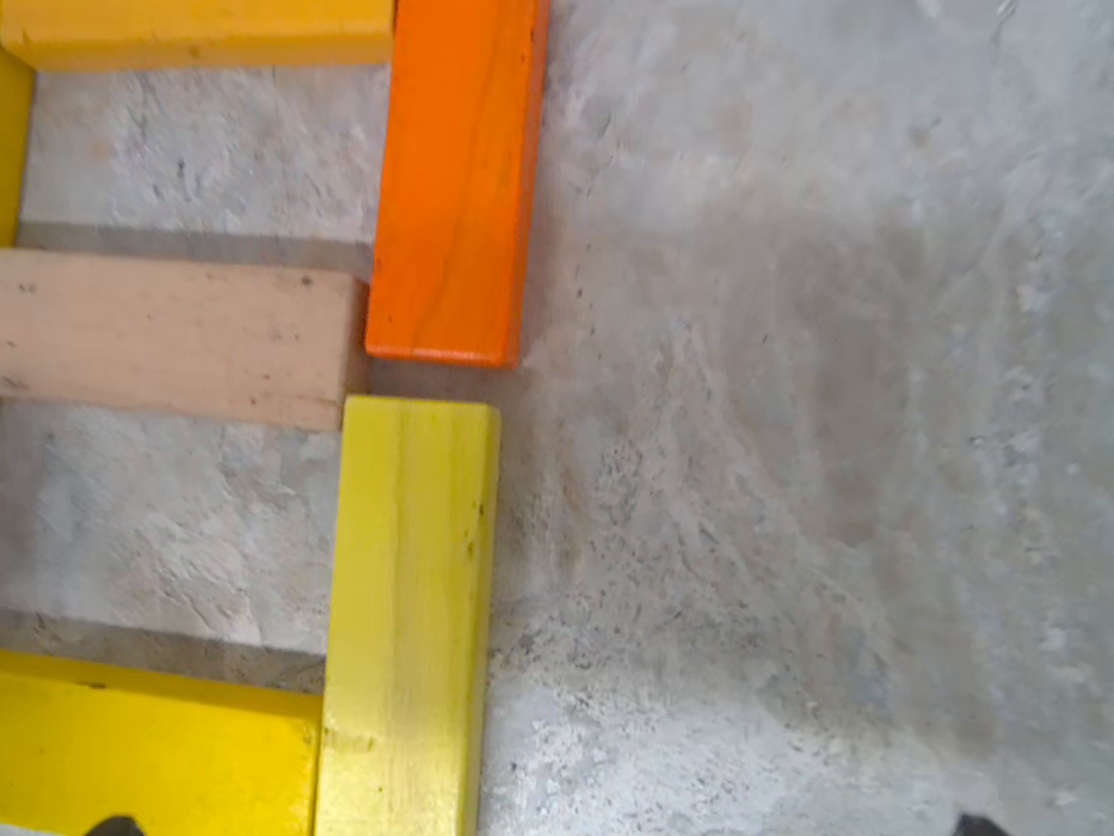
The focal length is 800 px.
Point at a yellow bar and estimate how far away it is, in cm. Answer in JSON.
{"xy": [404, 701], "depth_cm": 15.7}
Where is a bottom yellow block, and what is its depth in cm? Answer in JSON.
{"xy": [54, 747], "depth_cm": 16.8}
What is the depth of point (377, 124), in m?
0.180
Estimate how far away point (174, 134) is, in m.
0.189
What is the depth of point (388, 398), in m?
0.161
